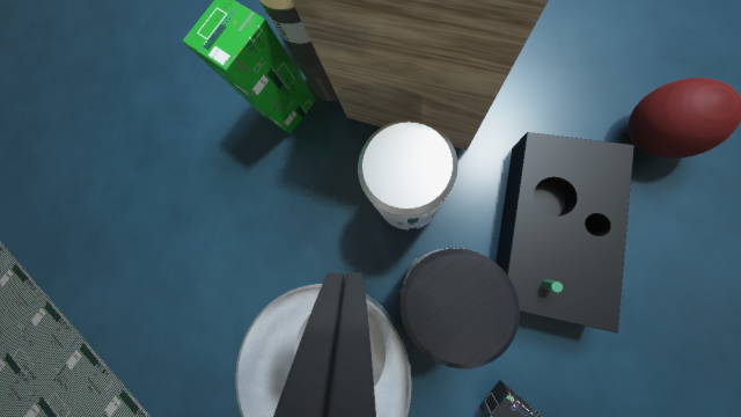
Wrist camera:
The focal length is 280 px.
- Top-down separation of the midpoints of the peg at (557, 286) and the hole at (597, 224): 0.066 m
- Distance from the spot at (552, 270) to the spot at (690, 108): 0.162 m
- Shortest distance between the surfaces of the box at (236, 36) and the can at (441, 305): 0.204 m
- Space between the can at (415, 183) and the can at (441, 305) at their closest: 0.026 m
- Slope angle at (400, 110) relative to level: 90°
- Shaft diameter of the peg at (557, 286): 0.008 m
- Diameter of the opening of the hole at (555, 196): 0.035 m
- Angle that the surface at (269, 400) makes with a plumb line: 17°
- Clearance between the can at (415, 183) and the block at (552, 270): 0.063 m
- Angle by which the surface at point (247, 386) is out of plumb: 3°
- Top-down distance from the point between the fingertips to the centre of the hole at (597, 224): 0.183 m
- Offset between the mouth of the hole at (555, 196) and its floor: 0.019 m
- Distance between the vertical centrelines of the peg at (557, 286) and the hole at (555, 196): 0.076 m
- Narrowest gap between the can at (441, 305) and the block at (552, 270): 0.011 m
